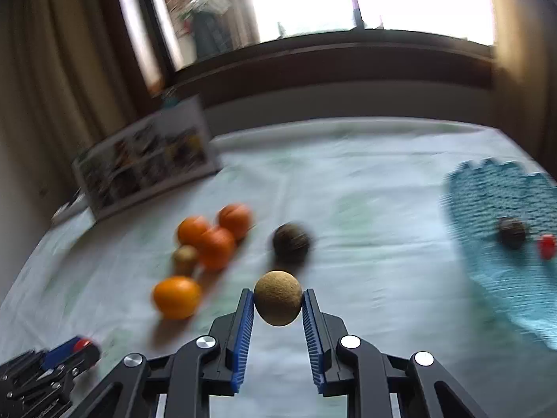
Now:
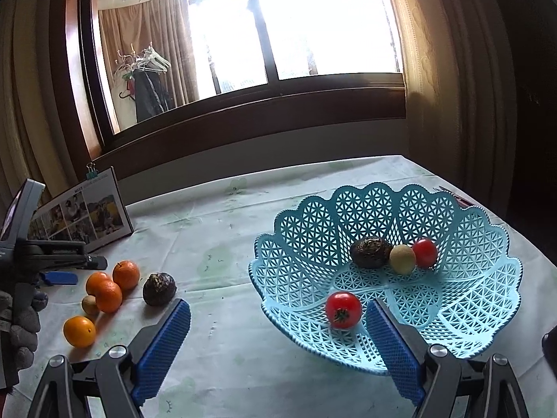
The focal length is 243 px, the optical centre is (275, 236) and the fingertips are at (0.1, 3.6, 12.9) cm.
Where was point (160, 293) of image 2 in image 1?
[301, 250]
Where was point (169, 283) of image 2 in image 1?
[310, 237]
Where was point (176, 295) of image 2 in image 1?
[317, 251]
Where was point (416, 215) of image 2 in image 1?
[540, 203]
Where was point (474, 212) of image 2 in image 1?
out of view
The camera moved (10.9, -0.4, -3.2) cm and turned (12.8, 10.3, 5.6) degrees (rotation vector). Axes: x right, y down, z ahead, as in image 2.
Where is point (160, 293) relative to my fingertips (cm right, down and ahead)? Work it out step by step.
In image 1: (301, 250)
Lens distortion: too large to triangulate
Depth by eye ≈ 23.2 cm
Right of the camera ≈ -12.1 cm
Down from the camera ≈ 6.0 cm
From the fingertips = (right, down, depth) - fingertips = (-12.1, 6.0, 23.2) - (0.1, 3.6, 12.9) = (-12.2, 2.4, 10.3) cm
Between the fingers? no
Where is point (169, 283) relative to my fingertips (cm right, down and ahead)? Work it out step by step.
In image 1: (310, 237)
Lens distortion: too large to triangulate
Depth by eye ≈ 24.3 cm
Right of the camera ≈ -11.5 cm
Down from the camera ≈ 5.1 cm
From the fingertips = (right, down, depth) - fingertips = (-11.5, 5.1, 24.3) - (0.1, 3.6, 12.9) = (-11.6, 1.5, 11.4) cm
Between the fingers? no
